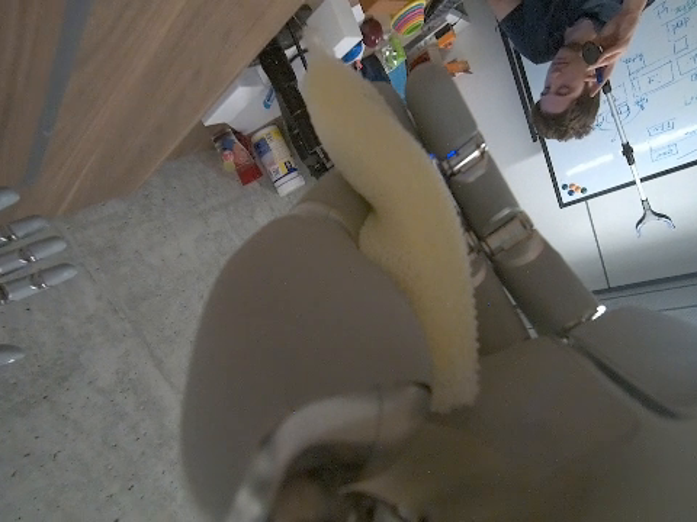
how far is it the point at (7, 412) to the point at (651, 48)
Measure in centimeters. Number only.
231.4

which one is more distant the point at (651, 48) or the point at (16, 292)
point at (651, 48)

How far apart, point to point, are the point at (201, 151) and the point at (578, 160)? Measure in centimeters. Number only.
173.9

